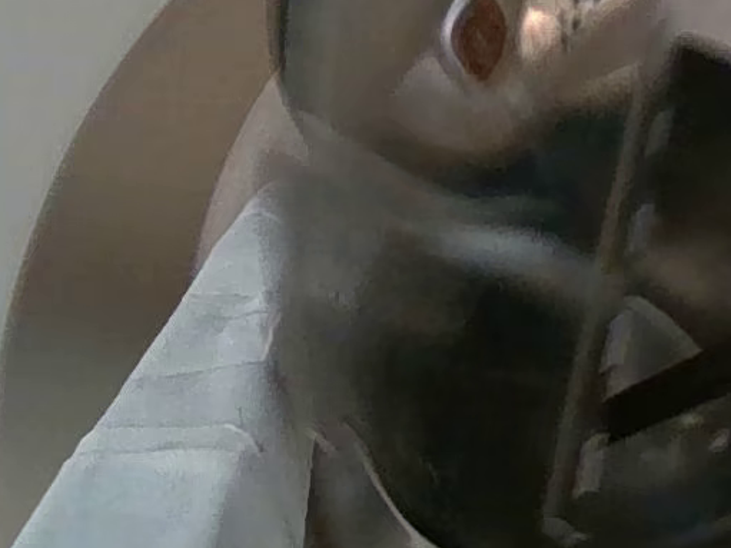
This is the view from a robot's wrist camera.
depth from camera for the surface at (62, 281)
Reply in plain English.
From the viewpoint of this photo, the surface at (62, 281) is 19.1cm away.
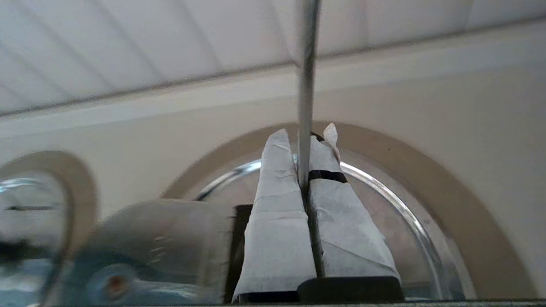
depth from camera for the surface at (436, 39)
Reply in plain English.
From the viewpoint of this photo, the surface at (436, 39) is 26.3cm away.
